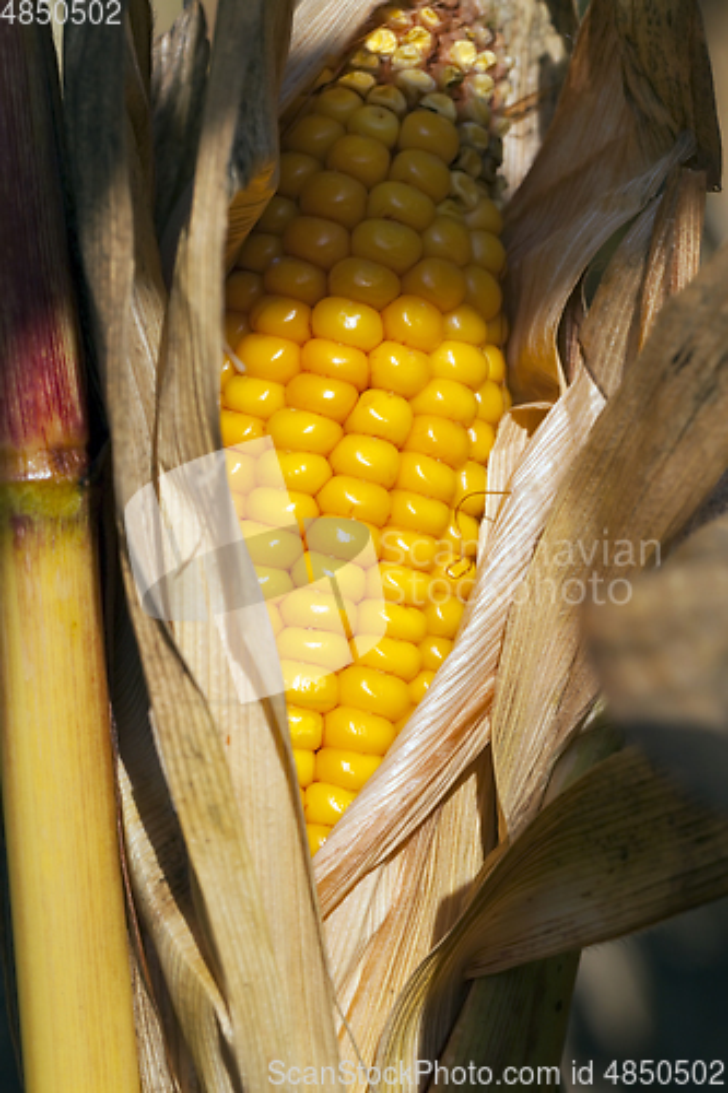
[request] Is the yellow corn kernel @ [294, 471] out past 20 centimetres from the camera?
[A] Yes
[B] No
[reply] B
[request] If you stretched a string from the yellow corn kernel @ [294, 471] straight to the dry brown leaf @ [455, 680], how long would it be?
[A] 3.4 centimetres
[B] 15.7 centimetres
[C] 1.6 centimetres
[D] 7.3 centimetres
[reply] A
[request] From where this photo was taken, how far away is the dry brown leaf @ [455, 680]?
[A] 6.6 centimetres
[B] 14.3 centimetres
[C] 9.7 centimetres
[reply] B
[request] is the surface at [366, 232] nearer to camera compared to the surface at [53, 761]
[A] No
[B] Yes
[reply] A
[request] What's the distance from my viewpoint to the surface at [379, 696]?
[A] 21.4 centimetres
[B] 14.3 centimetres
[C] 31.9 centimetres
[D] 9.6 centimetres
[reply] B
